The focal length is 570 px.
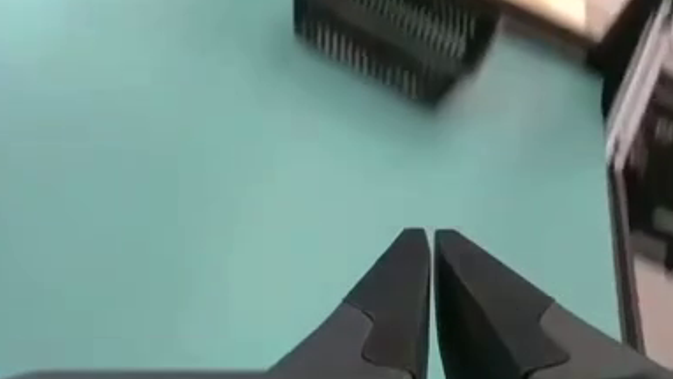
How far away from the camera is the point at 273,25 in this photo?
457mm

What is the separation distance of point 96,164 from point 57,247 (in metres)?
0.055

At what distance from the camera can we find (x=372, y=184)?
387 millimetres

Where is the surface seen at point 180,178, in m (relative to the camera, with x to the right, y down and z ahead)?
(-0.091, -0.007, 0.343)

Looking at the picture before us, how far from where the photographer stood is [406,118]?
43.7cm

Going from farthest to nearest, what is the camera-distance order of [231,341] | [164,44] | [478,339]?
[164,44], [231,341], [478,339]

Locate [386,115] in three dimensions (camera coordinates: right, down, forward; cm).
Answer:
(3.9, -5.7, 43.3)

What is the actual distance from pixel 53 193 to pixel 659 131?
1.759 feet

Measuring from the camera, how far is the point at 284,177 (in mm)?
368

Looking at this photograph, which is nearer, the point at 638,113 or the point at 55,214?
the point at 55,214

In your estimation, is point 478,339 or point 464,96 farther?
point 464,96

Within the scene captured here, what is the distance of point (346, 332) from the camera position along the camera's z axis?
6.6cm

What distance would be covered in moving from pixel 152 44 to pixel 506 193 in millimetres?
276

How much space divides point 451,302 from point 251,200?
0.890ft

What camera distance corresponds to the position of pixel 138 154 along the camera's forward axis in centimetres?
34.5

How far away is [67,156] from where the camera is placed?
0.330 metres

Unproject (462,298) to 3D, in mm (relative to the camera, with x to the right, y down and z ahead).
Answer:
(18, 15, 80)

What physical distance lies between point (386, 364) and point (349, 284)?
27.7 cm

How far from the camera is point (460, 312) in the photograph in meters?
0.082

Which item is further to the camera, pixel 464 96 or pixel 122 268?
pixel 464 96

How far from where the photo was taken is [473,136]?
449 millimetres

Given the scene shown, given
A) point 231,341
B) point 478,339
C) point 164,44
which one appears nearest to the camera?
point 478,339

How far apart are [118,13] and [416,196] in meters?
0.249
